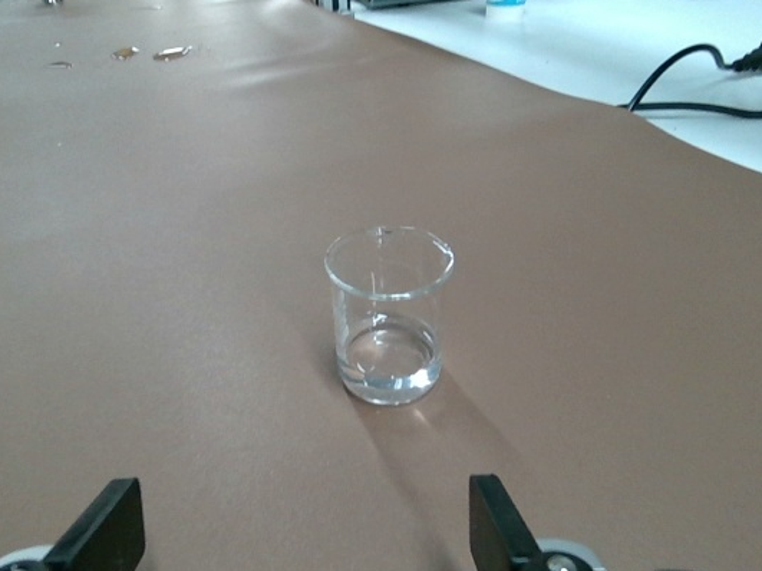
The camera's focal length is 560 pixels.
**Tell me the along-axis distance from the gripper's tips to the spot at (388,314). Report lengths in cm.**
Approx. 6.1 cm

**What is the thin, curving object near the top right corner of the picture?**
A black cable

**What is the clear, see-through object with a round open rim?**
A glass beaker or cup

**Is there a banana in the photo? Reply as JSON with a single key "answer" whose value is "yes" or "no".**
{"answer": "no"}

